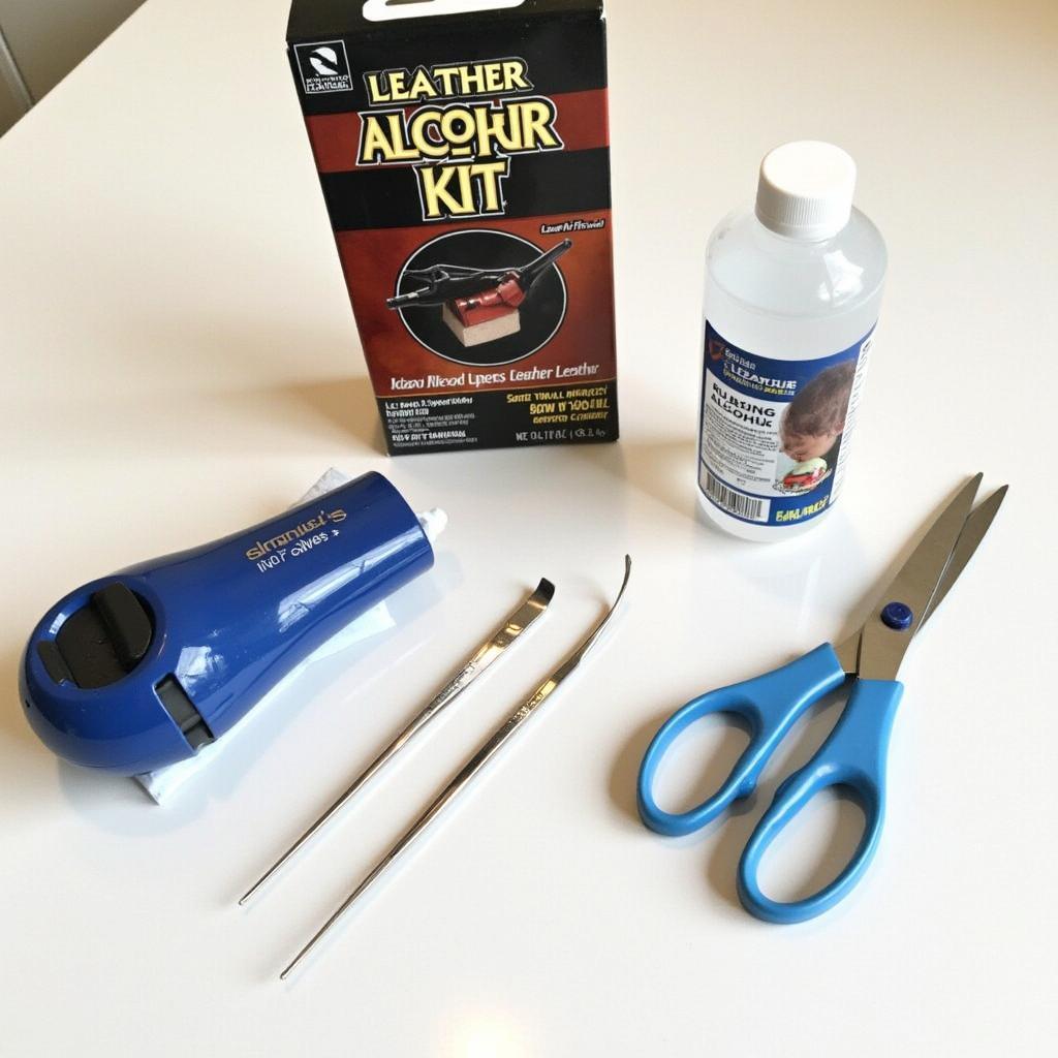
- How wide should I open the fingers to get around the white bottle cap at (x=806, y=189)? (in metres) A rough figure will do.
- That'd be about 0.04 m.
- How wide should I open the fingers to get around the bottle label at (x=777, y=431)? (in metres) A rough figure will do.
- That'd be about 0.06 m.
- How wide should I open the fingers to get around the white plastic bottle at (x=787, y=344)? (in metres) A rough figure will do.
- That'd be about 0.06 m.
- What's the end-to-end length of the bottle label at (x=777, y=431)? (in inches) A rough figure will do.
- Estimated 3 in.
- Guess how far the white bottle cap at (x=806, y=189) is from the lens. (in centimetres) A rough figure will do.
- That's 59 cm.
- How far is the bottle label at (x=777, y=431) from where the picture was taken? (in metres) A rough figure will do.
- I'd say 0.63 m.
